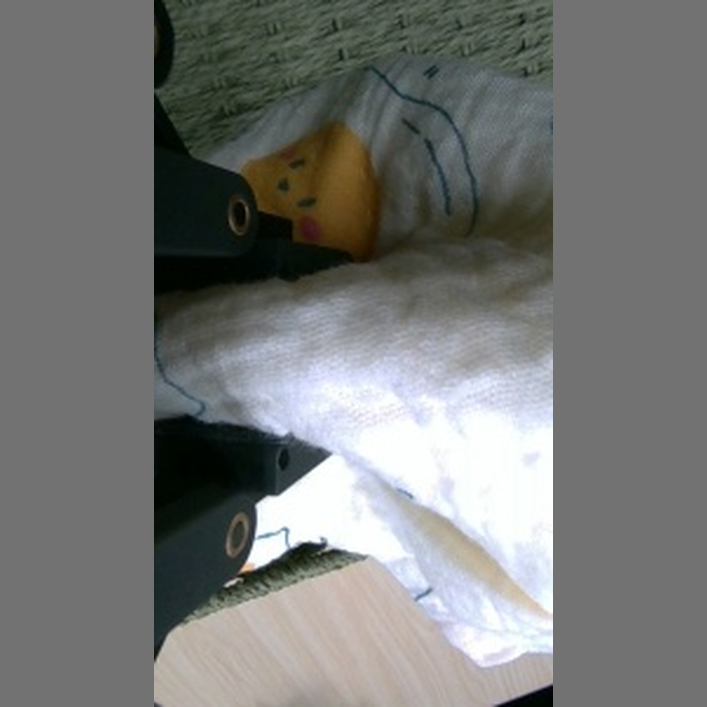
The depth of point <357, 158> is 0.092 m.
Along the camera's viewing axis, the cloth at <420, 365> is 0.069 m out.
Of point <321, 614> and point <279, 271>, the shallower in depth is point <279, 271>.
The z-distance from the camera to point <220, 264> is 0.077 m.
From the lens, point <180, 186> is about 0.058 m away.
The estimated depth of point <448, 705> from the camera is 0.592 m.
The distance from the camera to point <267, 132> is 0.103 m.
